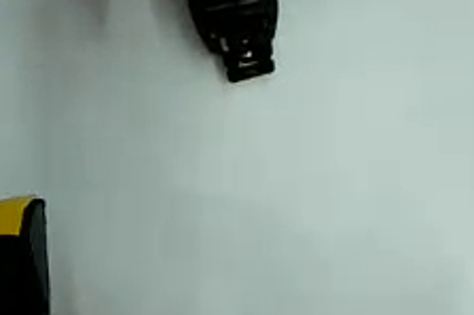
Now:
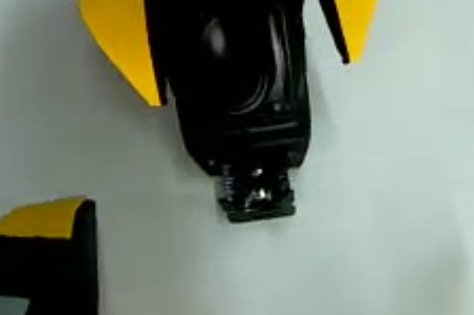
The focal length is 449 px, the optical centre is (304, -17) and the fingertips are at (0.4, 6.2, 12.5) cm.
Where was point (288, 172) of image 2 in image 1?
[267, 41]
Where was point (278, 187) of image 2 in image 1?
[260, 46]
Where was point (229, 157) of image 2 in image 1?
[225, 30]
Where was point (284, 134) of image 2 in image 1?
[260, 4]
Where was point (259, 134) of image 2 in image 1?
[244, 4]
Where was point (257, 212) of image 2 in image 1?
[247, 69]
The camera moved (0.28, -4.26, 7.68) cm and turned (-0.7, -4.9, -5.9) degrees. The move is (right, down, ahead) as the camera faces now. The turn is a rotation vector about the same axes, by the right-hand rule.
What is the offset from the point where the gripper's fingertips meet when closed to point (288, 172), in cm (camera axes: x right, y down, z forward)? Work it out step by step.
Same point in image 1: (267, 41)
Lens distortion: too large to triangulate
Estimated depth ≈ 15.8 cm
Right of the camera ≈ -0.6 cm
Down from the camera ≈ 7.1 cm
From the fingertips = (right, down, depth) - fingertips = (-0.6, 7.1, 15.8) - (0.4, 6.2, 12.5) = (-1.0, 0.9, 3.3) cm
Between the fingers? no
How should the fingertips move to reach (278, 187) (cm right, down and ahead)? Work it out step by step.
Same point in image 1: (260, 46)
Lens distortion: too large to triangulate
Estimated depth ≈ 14.1 cm
Right of the camera ≈ -0.9 cm
Down from the camera ≈ 6.9 cm
From the fingertips = (right, down, depth) - fingertips = (-0.9, 6.9, 14.1) - (0.4, 6.2, 12.5) = (-1.3, 0.7, 1.6) cm
Between the fingers? no
